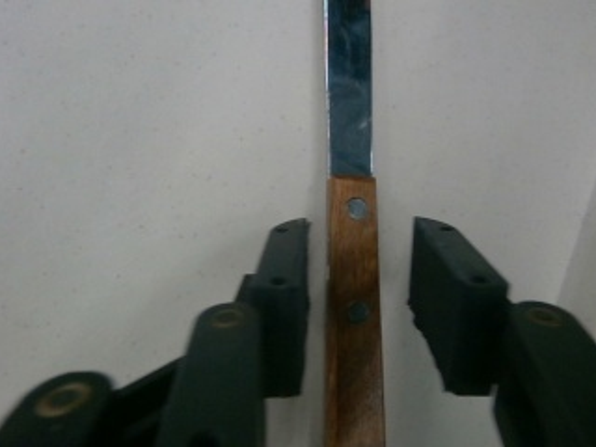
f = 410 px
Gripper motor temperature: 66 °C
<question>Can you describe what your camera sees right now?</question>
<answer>I see a narrow tool with a shiny flat metal part and a brown wooden handle lying on a pale, speckled surface. My two dark gripper fingers are open on either side of the handle.</answer>
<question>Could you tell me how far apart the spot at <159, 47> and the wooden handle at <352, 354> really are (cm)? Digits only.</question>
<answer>10.4</answer>
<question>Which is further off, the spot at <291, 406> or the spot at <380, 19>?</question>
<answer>spot at <380, 19></answer>
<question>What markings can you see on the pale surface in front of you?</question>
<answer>The pale surface is scattered with small, faint darker specks.</answer>
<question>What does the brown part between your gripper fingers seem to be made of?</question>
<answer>Wood</answer>
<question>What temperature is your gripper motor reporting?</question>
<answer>My gripper motor is reporting 66 °C.</answer>
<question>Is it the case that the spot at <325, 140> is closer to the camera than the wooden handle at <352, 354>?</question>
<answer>no</answer>
